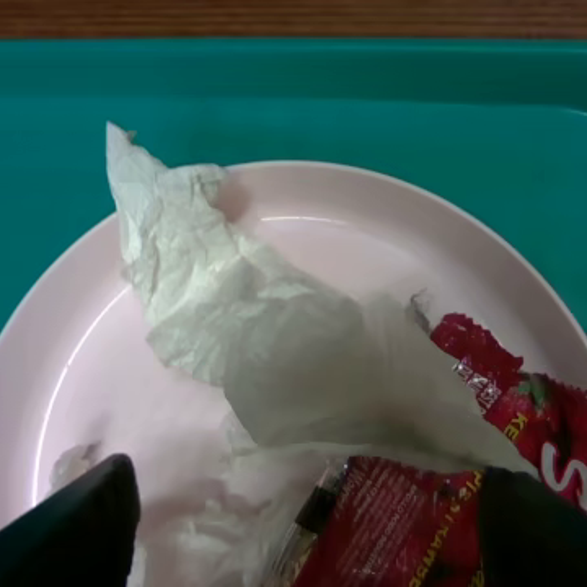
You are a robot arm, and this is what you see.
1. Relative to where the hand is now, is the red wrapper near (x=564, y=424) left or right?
right
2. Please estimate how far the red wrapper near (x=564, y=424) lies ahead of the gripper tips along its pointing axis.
0.035 m
